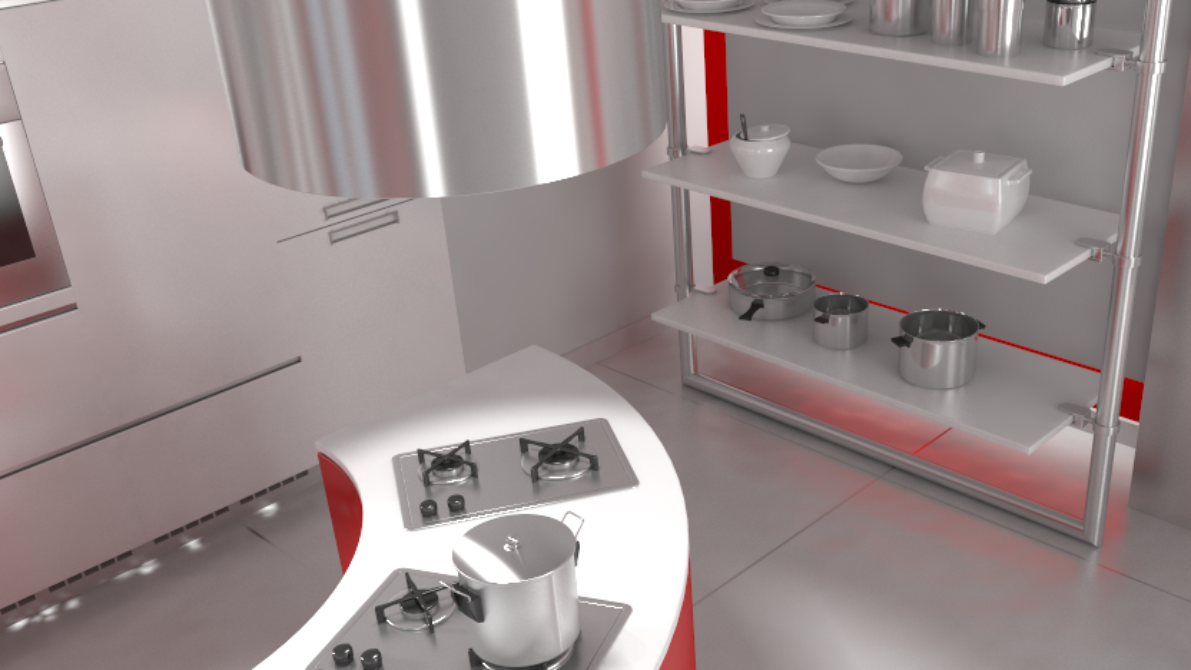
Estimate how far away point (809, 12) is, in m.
3.620
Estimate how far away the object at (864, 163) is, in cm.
397.8
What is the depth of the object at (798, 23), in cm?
364.8
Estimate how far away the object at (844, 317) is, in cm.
412.7
